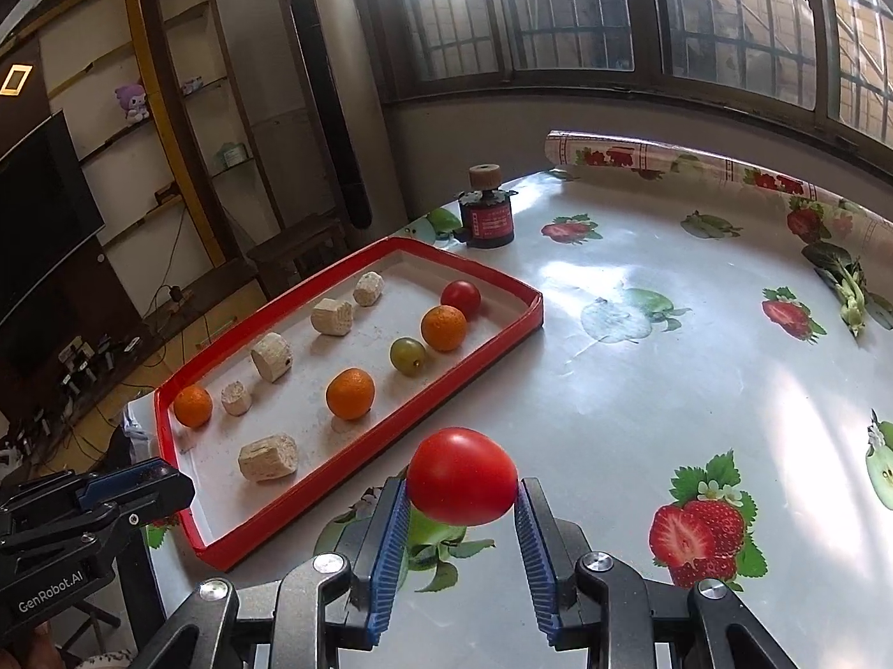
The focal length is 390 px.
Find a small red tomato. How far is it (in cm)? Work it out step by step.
Location: (461, 295)
Edges: (445, 287), (479, 307)
Span in the image = √((479 - 445)² + (307 - 287)²) = 39 px
Actual span ≈ 3.2 cm
Depth = focal length · actual span / span in the image = 390 · 3.2 / 39 = 32.0 cm
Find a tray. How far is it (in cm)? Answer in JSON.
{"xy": [234, 513], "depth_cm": 22.4}
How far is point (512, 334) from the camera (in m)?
0.27
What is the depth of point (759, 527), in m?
0.16
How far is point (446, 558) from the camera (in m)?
0.19
